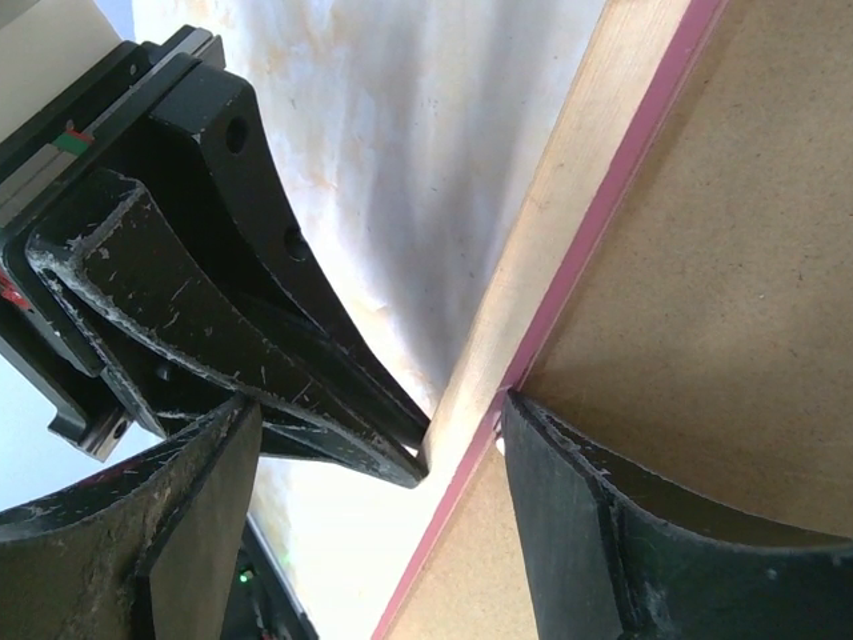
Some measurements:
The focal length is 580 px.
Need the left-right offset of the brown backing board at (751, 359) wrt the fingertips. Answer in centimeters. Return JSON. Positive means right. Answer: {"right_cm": 6.8}
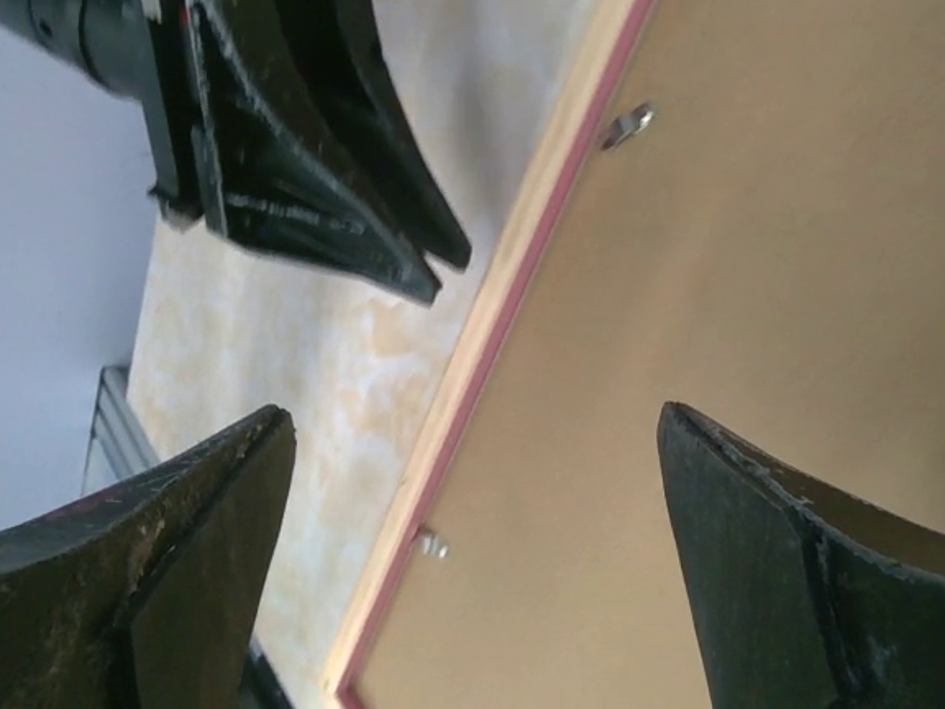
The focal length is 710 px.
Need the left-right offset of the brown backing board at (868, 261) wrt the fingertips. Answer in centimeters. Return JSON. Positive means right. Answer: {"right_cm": 10.4}
